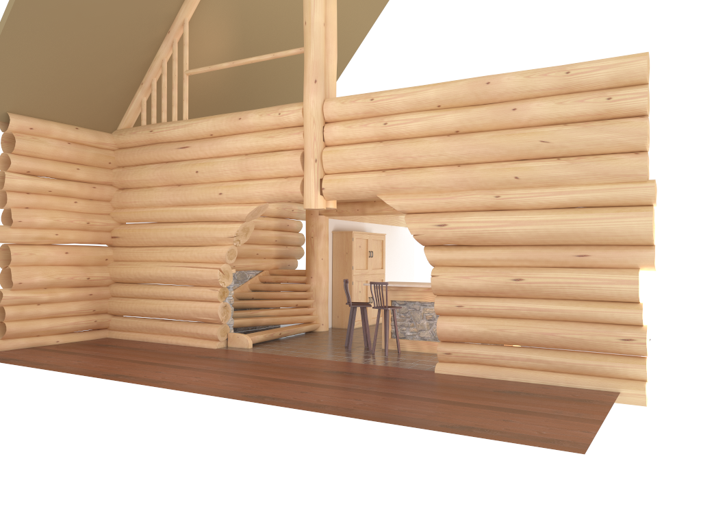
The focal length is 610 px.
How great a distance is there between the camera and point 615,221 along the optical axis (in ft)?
26.4

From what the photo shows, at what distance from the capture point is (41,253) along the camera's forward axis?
38.6 feet

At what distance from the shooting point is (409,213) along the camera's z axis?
977cm

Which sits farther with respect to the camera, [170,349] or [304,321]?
[304,321]

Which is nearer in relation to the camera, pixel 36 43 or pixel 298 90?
pixel 36 43

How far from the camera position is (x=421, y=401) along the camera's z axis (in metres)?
7.46

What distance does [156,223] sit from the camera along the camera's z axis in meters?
12.7

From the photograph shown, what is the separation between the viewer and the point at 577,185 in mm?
8435

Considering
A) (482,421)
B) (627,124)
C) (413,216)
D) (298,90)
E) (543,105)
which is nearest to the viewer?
(482,421)

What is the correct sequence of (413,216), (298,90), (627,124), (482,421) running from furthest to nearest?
(298,90), (413,216), (627,124), (482,421)

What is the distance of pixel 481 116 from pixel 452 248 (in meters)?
2.03

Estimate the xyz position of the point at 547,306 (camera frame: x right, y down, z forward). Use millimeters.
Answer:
(2783, 613, 8554)

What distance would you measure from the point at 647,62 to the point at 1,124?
1091 cm

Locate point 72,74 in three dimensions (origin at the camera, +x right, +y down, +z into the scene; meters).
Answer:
(-5.28, -3.58, 11.55)

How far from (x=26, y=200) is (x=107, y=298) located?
2738 millimetres

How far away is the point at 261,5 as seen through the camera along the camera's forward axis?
13.6 metres

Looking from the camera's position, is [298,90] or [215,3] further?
[298,90]

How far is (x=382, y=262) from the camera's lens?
16369mm

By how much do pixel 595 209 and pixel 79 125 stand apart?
395 inches

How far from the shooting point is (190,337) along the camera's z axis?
1201cm

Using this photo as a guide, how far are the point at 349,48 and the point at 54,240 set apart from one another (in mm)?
9303

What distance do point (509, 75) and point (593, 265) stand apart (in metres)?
2.99

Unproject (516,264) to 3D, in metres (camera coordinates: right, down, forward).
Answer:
(2.43, 0.02, 8.88)
